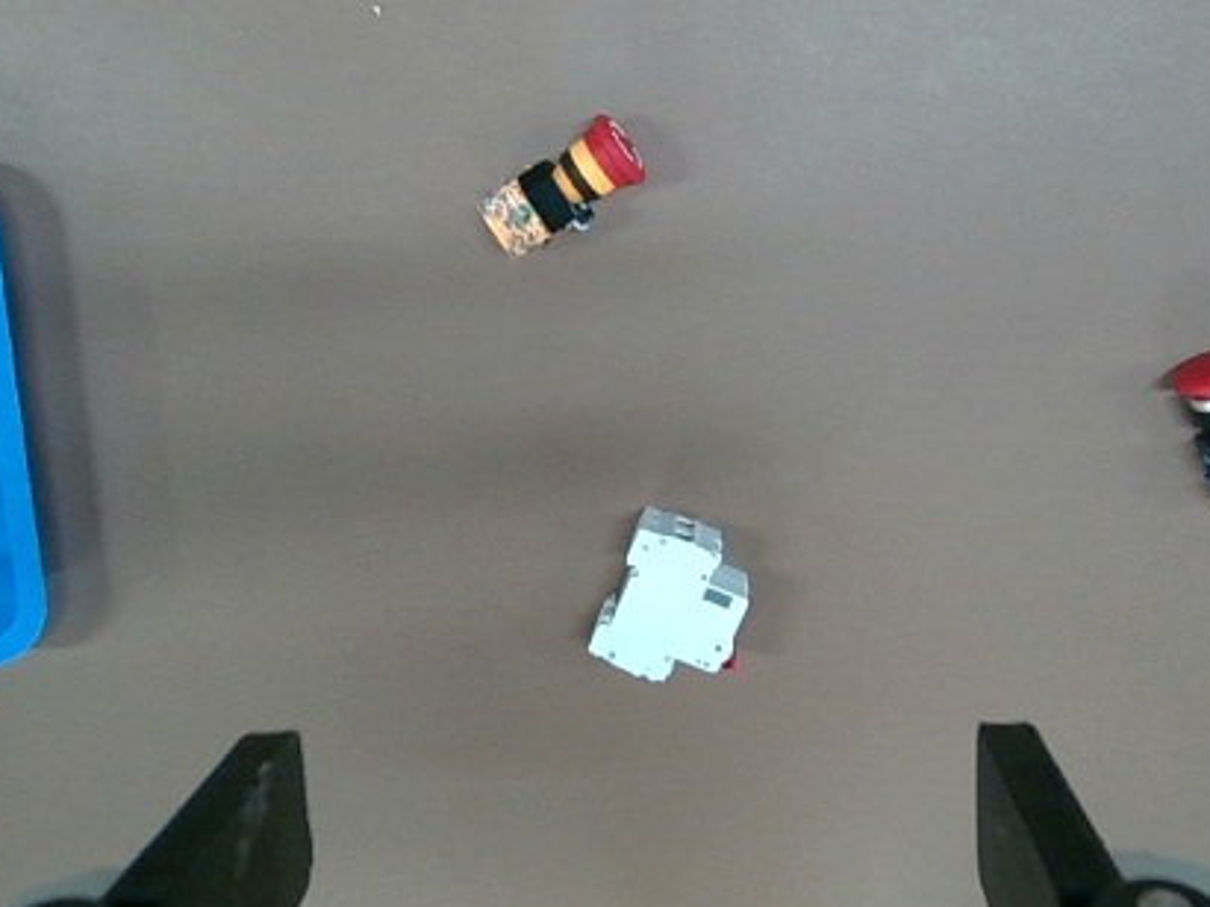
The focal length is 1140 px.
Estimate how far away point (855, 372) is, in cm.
58.7
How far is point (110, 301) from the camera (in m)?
0.591
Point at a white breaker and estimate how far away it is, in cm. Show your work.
Location: (681, 608)
Opposite edges: (653, 678), (704, 524)
Apparent span = sqrt((704 - 653)^2 + (678 - 524)^2) = 162 px
True span: about 8.2 cm
Distance = focal length * true span / apparent span = 1140 * 8.2 / 162 = 57.7 cm
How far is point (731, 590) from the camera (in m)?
0.581
